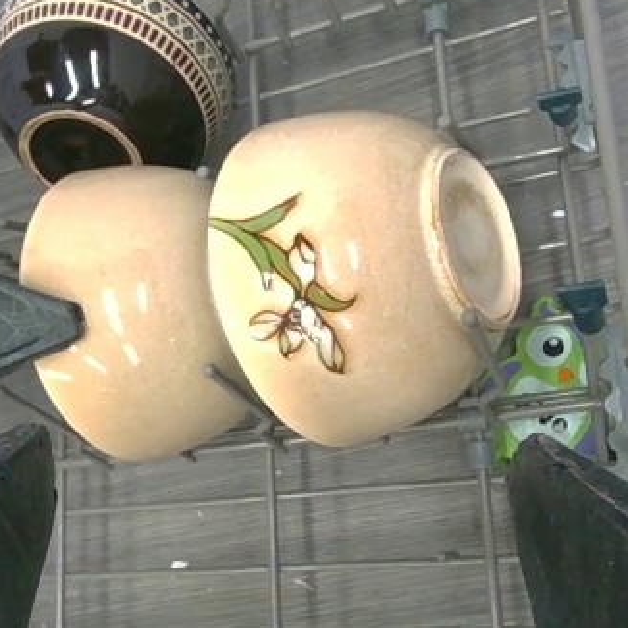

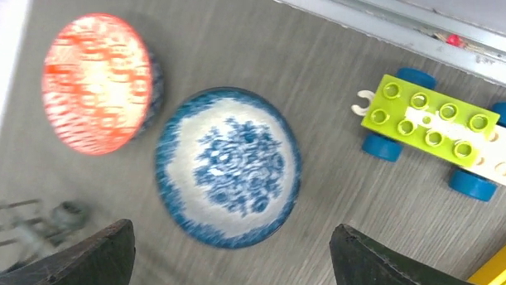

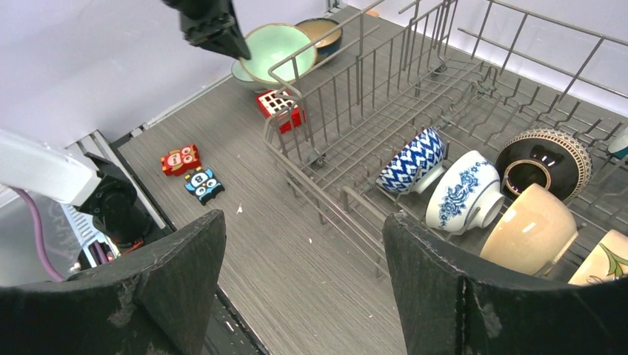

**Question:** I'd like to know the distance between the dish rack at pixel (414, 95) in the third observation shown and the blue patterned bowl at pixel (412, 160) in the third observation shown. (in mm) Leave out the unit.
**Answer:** 286

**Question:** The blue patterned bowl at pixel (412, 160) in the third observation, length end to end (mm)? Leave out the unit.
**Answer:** 101

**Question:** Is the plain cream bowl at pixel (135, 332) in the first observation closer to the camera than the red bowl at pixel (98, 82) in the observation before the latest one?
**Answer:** yep

